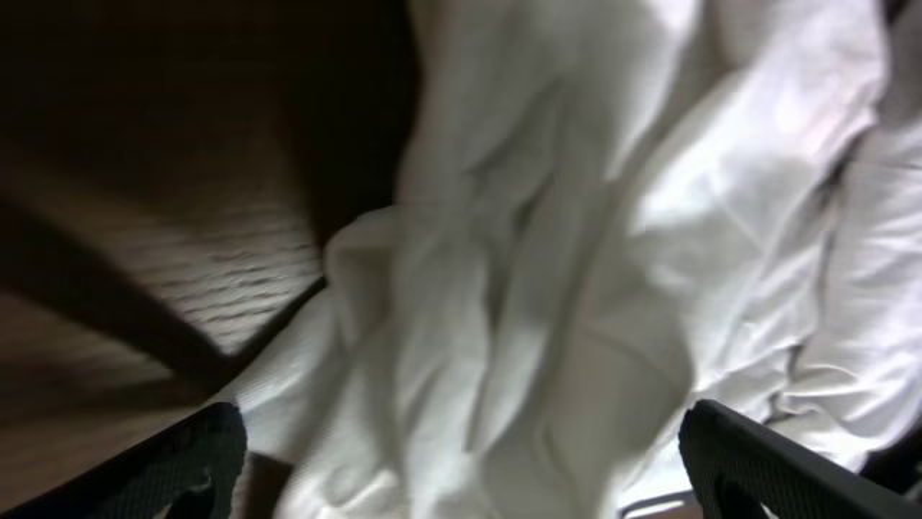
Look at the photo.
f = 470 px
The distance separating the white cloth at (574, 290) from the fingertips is 3.6 cm.
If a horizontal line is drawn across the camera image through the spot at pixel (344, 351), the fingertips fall below it.
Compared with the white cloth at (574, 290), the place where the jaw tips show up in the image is lower.
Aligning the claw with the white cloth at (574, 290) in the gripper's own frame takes 2.3 cm right and 2.5 cm up.
